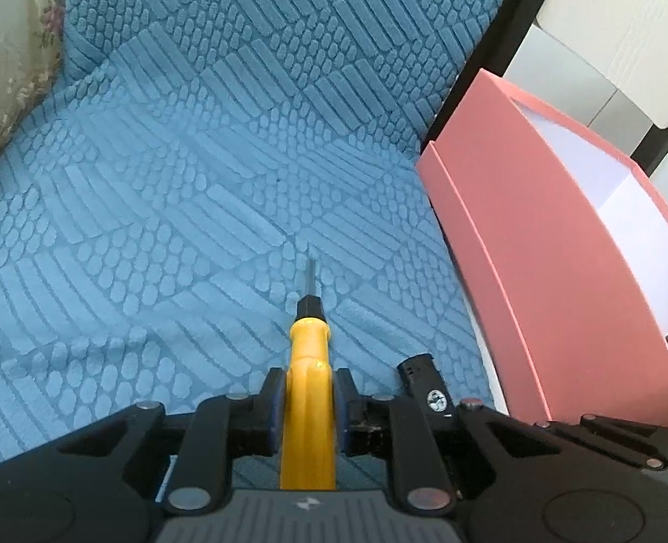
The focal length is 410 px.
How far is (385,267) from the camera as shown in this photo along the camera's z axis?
0.964 feet

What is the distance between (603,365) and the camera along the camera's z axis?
19.4 cm

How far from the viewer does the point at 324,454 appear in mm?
118

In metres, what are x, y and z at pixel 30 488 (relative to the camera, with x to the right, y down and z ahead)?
(-0.052, 0.038, 0.047)

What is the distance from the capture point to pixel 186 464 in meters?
0.065

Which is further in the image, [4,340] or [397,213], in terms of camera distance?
[397,213]

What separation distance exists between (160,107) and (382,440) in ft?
1.080

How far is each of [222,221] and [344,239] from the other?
0.294 feet

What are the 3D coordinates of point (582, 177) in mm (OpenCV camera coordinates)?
(318, -119, 430)

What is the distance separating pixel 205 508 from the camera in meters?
0.054

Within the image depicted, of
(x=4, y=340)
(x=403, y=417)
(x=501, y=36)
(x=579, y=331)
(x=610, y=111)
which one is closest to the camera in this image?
(x=403, y=417)

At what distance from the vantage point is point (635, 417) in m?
0.166

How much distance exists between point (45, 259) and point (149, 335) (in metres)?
0.082

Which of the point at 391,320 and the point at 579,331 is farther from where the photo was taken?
the point at 391,320

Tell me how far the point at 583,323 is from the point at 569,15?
311 millimetres

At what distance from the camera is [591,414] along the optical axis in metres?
0.187

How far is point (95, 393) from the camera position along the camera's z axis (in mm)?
162

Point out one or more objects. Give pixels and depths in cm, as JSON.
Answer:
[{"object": "yellow screwdriver", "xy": [307, 377], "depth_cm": 13.7}]
